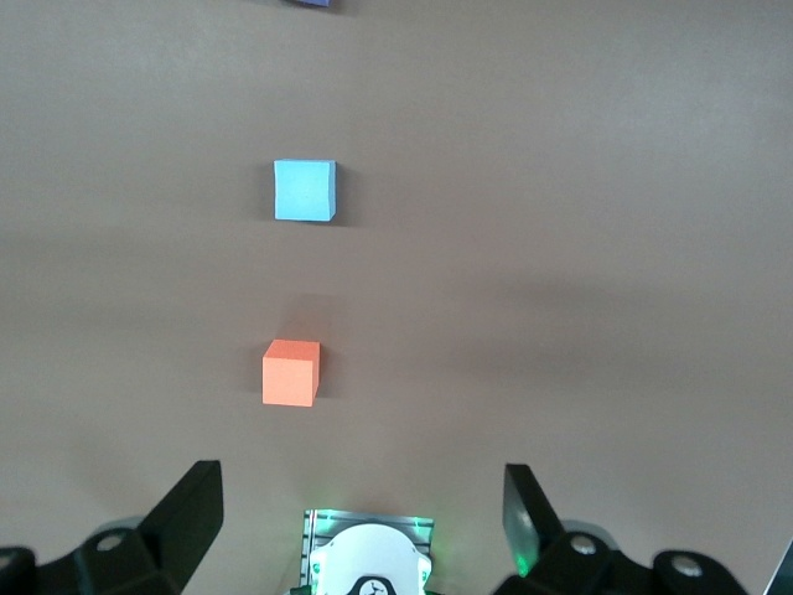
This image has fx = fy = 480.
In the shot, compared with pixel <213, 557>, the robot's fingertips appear higher.
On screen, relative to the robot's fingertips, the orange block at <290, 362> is higher.
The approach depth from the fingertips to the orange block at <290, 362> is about 40.4cm.
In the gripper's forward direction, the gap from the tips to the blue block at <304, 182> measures 36.5cm.
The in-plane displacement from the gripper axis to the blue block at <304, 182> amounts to 8.7cm left and 14.2cm up.
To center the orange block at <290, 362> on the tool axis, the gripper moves 11.5cm left and 6.2cm down.
